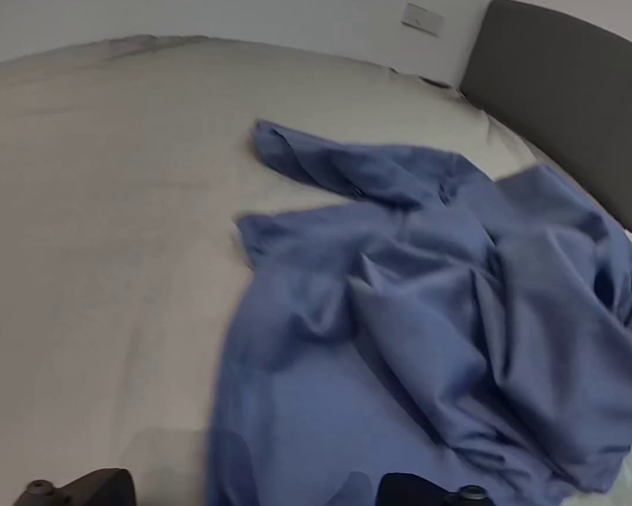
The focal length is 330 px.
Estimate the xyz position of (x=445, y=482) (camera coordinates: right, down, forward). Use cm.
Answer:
(6.3, 9.7, 11.9)

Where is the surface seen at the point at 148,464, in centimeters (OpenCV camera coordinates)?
(-5.8, 7.4, 9.0)

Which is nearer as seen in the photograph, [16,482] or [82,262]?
[16,482]

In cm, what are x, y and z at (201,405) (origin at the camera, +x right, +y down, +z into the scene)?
(-4.4, 5.9, 11.4)

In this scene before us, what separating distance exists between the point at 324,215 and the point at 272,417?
0.144 metres

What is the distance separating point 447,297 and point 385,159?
134 mm

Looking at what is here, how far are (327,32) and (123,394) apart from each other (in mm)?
1339

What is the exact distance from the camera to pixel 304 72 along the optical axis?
68.9cm

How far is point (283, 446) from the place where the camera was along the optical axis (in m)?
0.119

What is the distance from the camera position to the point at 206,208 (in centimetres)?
21.2

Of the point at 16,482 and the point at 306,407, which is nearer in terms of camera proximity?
the point at 16,482

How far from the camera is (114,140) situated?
271 millimetres

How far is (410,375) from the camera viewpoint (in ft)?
0.476

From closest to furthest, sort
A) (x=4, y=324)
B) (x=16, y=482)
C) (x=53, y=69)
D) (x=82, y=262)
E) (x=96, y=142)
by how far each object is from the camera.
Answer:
(x=16, y=482), (x=4, y=324), (x=82, y=262), (x=96, y=142), (x=53, y=69)

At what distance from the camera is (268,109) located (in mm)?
409

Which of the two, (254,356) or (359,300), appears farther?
(359,300)

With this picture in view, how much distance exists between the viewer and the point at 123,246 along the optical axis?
16.9cm

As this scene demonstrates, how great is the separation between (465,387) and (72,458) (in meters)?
0.182

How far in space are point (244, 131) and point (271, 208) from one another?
0.148m

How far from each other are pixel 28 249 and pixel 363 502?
22.4 cm

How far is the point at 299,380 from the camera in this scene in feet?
0.473

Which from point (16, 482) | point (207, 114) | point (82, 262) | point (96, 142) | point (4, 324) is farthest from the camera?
point (207, 114)

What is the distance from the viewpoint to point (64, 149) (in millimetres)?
246
